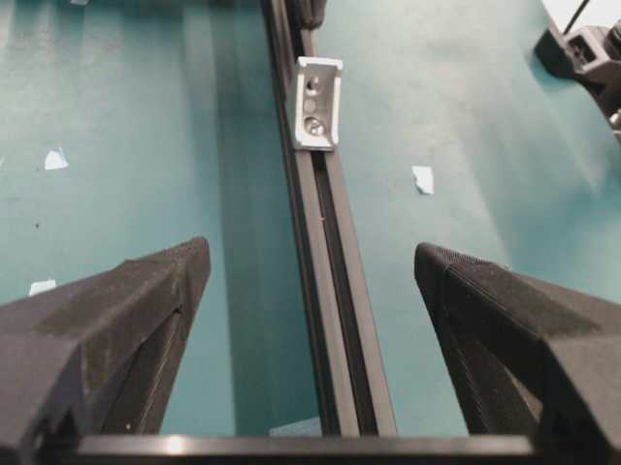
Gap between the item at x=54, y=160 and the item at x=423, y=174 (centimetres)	17 cm
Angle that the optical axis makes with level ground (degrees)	52 deg
